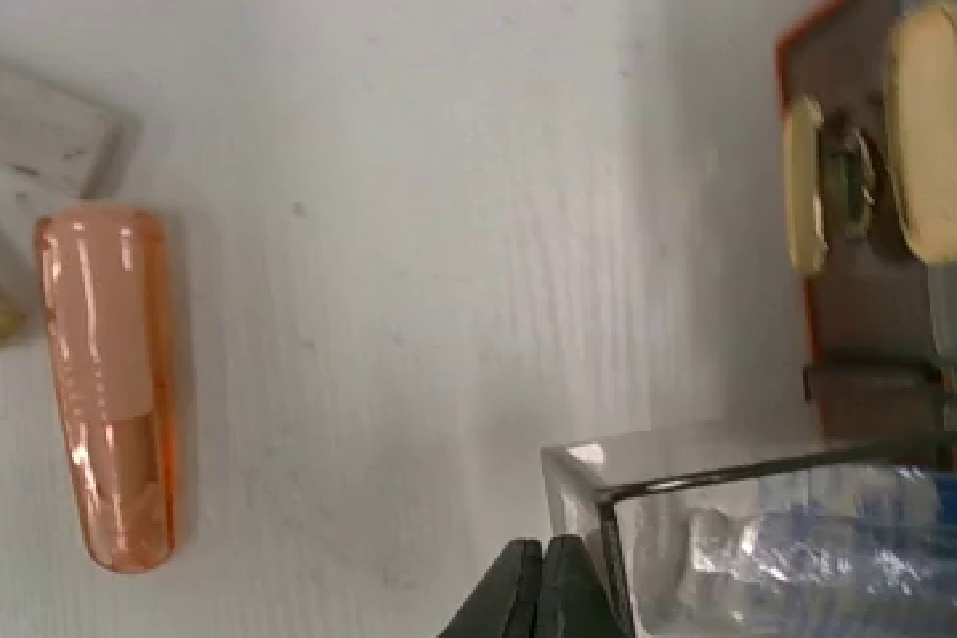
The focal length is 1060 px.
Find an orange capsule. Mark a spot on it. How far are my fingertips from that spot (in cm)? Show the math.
Where the fingertips would meet: at (547, 563), depth ≈ 14.9 cm
Orange capsule: at (97, 248), depth ≈ 23.6 cm
Ahead = object depth - fingertip depth = 23.6 - 14.9 = 8.7 cm
Right of the fingertips ≈ -10.5 cm
Down from the fingertips ≈ -6.0 cm
Straight-line distance = sqrt(ahead^2 + right^2 + down^2) = sqrt(8.7^2 + (-10.5)^2 + (-6.0)^2) = 14.9 cm
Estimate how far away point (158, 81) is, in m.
0.246
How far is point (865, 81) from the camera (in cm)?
21.8
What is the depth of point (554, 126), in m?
0.264
